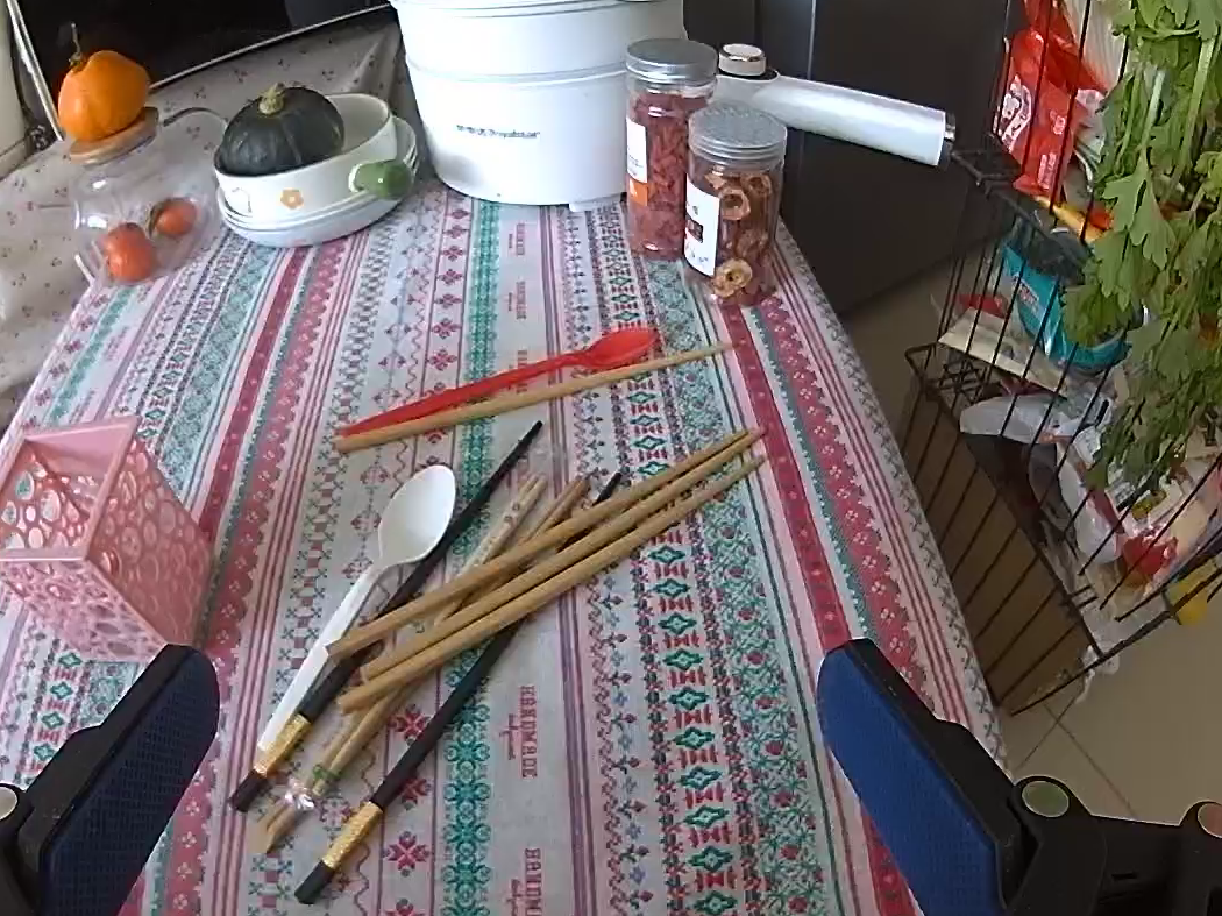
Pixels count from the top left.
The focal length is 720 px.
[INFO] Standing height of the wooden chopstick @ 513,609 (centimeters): 1.5
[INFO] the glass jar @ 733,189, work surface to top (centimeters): 11.9
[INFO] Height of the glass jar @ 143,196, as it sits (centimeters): 12.3
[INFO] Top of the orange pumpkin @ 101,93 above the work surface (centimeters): 20.4
